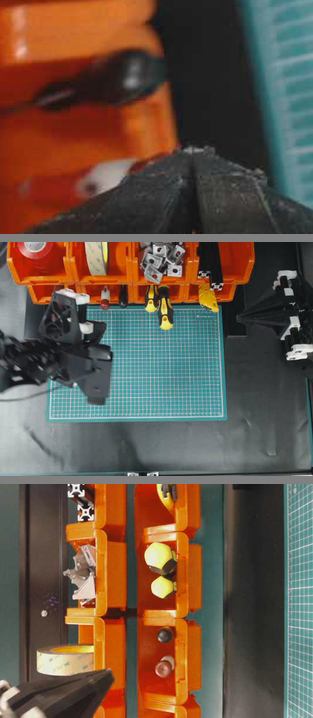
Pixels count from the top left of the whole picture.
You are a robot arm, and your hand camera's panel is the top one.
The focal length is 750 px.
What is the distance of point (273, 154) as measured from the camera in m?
0.419

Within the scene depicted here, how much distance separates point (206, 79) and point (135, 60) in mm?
200

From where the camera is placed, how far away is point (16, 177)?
1.186 feet

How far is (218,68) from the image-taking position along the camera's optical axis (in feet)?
1.437

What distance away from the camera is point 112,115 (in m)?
0.309

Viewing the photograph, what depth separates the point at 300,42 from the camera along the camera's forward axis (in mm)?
403

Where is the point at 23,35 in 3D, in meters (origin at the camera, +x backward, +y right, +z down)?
(-0.258, -0.045, -0.028)

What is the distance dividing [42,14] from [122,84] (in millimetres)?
39

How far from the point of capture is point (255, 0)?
1.376ft

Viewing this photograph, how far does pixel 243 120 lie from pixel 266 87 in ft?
0.083

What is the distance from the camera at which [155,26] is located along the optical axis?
46.5 centimetres

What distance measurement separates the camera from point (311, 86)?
1.314 ft

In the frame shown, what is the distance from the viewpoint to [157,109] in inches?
11.09

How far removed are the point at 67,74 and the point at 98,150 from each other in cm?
5.2

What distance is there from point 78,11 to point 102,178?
0.060 metres

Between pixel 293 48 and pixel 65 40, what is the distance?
0.178m

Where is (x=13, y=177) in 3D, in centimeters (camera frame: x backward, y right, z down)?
(-36.3, -6.8, 2.9)

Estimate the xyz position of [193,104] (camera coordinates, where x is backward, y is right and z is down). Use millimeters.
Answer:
(-451, 23, -7)
